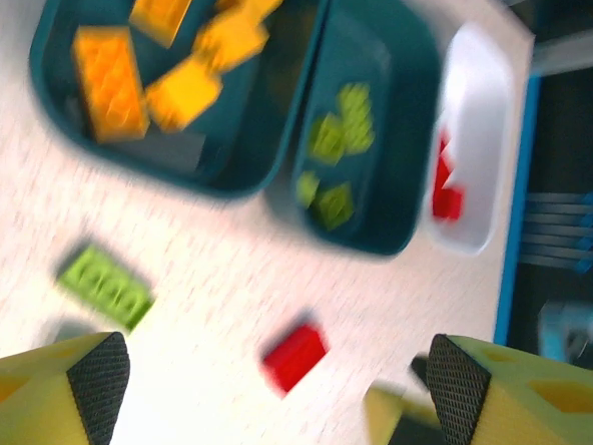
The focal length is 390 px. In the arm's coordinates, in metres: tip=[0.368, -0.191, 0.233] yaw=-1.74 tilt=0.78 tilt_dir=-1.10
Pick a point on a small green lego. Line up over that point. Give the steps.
Small green lego: pixel (93, 277)
Where the gripper would land: (84, 252)
Offset right in the picture ≈ 0.006 m
Offset up in the picture ≈ -0.017 m
Picture right, in the arm's axes = (cos(yaw), sin(yaw)) = (cos(-1.74), sin(-1.74)) = (-0.168, -0.986)
Picture up, in the arm's axes = (-sin(yaw), cos(yaw)) = (0.986, -0.168)
Move = offset right × picture right + offset up × picture up = 0.006 × (-0.168, -0.986) + (-0.017) × (0.986, -0.168) = (-0.018, -0.003) m
Target = tip + move = (0.368, -0.191) + (-0.018, -0.003) = (0.350, -0.194) m
Distance to move = √((-0.018)² + (-0.003)²) = 0.018 m
Already lined up (within 0.02 m)? 0.018 < 0.02, so yes
